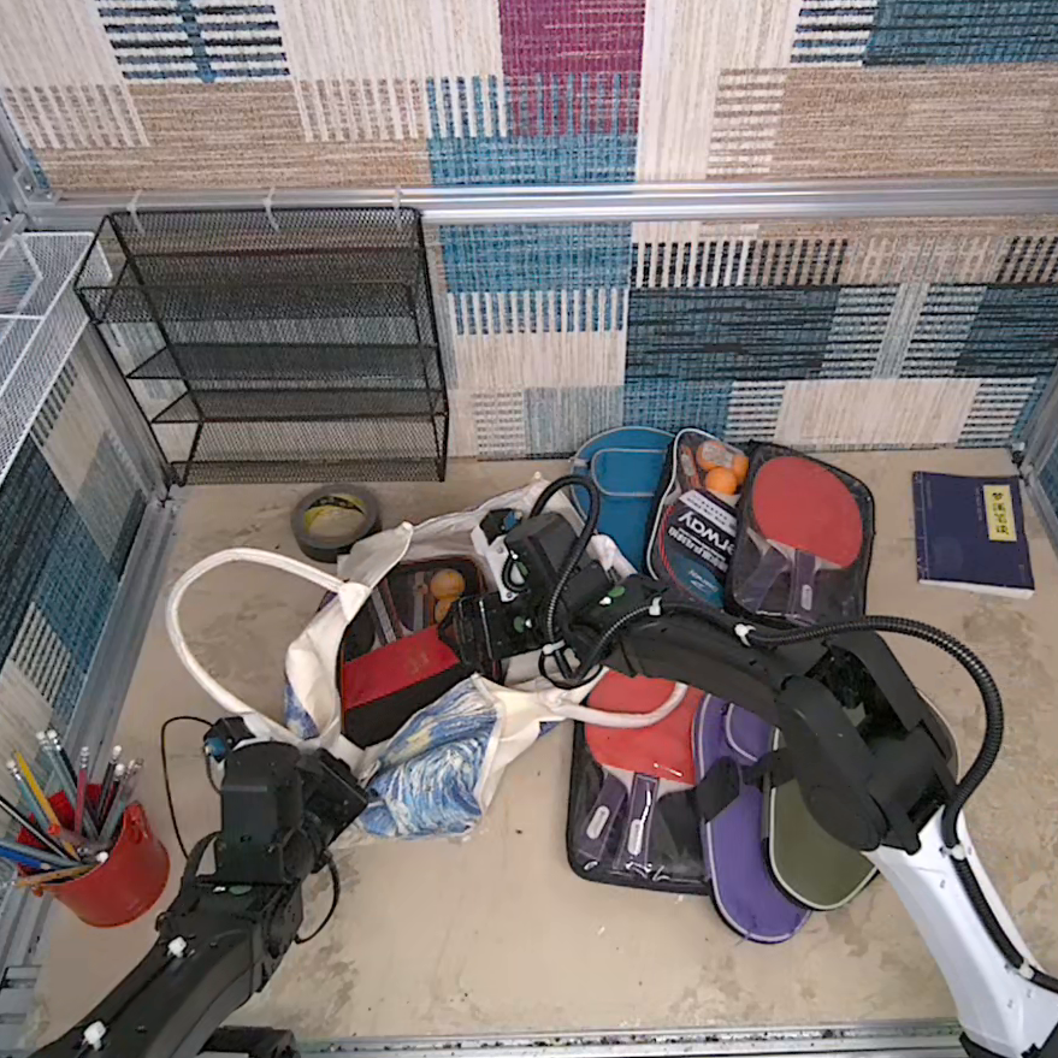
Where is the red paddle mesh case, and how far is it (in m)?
(803, 565), 1.064 m
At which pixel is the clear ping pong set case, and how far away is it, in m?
(695, 525), 1.083 m
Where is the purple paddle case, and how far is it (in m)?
(739, 875), 0.845 m
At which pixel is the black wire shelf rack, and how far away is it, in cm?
(309, 336), 111.8 cm
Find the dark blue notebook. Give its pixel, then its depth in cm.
(973, 530), 114.1 cm
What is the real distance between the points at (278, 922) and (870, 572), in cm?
76.9
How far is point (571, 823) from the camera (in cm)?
88.7
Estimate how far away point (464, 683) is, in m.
0.88
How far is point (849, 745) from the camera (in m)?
0.60
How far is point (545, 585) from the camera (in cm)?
82.5
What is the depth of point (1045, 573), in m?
1.11
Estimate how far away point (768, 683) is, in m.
0.63
